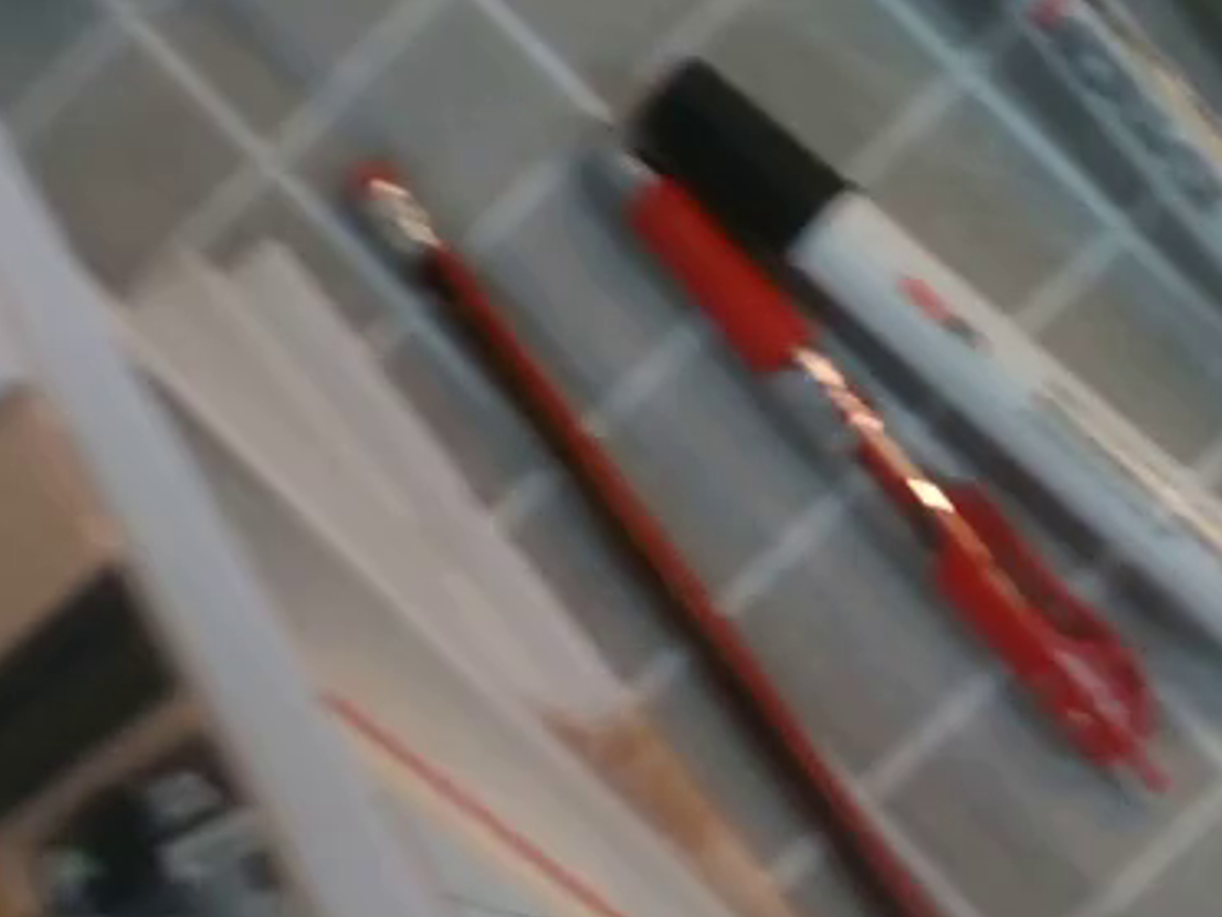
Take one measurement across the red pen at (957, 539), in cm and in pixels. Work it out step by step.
Real size ≈ 13.0 cm
Edge pixels: (610, 159), (1147, 746)
Size in the image = sqrt((1147 - 610)^2 + (746 - 159)^2) = 796 px
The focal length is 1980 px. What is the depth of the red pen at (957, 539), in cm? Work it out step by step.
Depth = focal length * real size / size in the image = 1980 * 13.0 / 796 = 32.3 cm
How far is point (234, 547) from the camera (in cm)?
30.7
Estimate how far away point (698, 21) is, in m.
0.337
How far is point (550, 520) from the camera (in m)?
0.338
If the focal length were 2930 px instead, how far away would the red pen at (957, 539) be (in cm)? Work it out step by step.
Depth = focal length * real size / size in the image = 2930 * 13.0 / 796 = 47.9 cm
